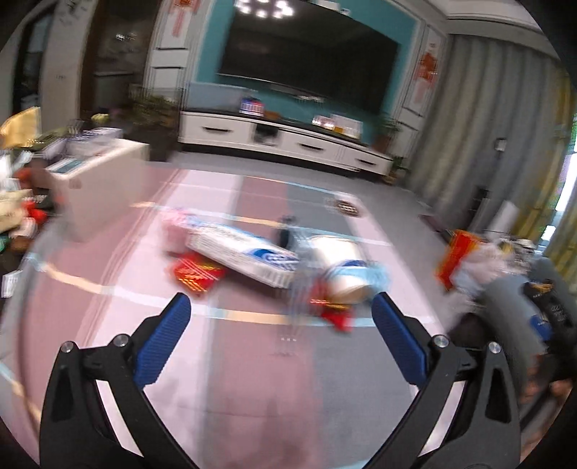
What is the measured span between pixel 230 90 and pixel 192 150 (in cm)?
63.9

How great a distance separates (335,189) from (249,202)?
148.3cm

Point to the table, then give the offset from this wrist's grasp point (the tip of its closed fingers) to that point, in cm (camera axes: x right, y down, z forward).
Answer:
(252, 379), offset (-2.9, 12.5, 7.2)

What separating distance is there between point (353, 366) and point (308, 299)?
110mm

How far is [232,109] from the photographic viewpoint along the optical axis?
167.3 centimetres

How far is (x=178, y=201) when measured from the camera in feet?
1.403

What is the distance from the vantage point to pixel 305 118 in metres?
1.999

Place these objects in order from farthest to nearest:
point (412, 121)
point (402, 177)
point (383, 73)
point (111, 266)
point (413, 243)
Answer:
1. point (402, 177)
2. point (412, 121)
3. point (383, 73)
4. point (413, 243)
5. point (111, 266)

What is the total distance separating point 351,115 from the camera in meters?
2.017

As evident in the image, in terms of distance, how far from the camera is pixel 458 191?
1773 mm

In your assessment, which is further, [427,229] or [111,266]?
[427,229]

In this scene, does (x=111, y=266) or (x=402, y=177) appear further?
(x=402, y=177)

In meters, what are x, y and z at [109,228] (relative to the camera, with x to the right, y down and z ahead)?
(-0.307, -0.007, 0.312)

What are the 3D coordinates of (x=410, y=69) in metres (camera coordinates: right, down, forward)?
(1.491, -1.861, 1.673)

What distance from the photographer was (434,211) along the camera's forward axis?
2135mm

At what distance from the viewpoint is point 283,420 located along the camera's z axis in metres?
0.168

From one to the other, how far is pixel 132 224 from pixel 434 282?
1487 mm

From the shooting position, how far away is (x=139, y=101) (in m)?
1.496
